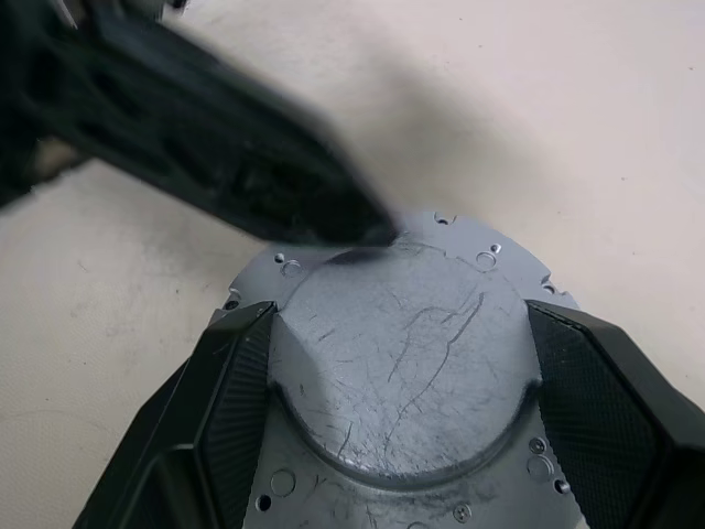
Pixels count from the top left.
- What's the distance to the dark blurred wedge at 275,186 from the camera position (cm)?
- 8.6 cm
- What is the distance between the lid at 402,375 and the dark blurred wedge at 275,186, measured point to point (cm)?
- 4.7 cm
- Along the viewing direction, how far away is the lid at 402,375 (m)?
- 0.091 m
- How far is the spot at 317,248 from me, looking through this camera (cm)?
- 11.1 cm
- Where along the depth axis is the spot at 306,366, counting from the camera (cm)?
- 9.2 cm
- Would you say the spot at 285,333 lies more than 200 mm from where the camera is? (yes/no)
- no
